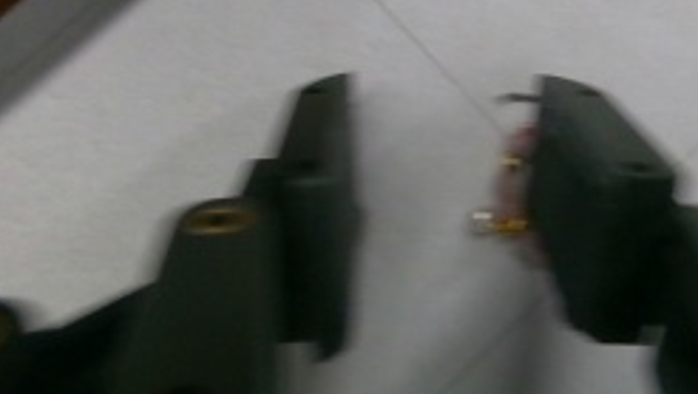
measured depth of pixel (532, 182): 4 inches
distance camera to pixel (61, 92): 4 inches
pixel (9, 197) distance to camera: 4 inches
closest to lens, pixel (600, 191) or pixel (83, 114): Pixel (600, 191)
distance from pixel (83, 114) to pixel (381, 66): 2 inches
camera-to-pixel (381, 66) distance: 4 inches
range to pixel (685, 117): 4 inches
Euclidean distance pixel (685, 117) to pixel (61, 92): 4 inches
